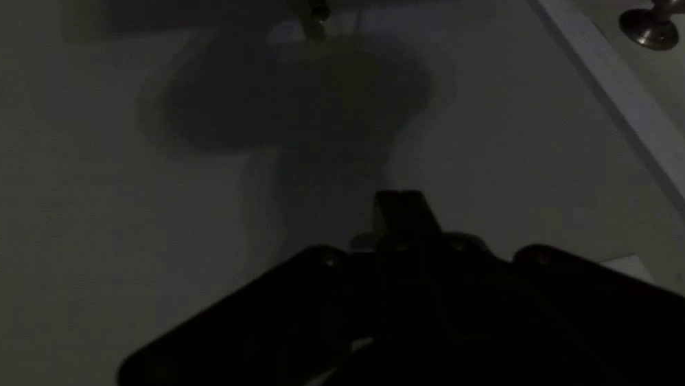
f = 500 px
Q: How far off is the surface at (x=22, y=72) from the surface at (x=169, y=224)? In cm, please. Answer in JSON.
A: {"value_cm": 22.4}
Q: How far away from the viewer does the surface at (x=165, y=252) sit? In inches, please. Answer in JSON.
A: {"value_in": 15.5}
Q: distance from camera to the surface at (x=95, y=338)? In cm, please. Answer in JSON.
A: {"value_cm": 35.8}
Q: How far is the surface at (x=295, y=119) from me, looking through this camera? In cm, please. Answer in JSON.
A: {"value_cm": 47.4}
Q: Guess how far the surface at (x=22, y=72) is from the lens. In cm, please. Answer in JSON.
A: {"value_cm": 46.4}
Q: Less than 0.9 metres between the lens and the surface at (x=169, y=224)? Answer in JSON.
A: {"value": true}
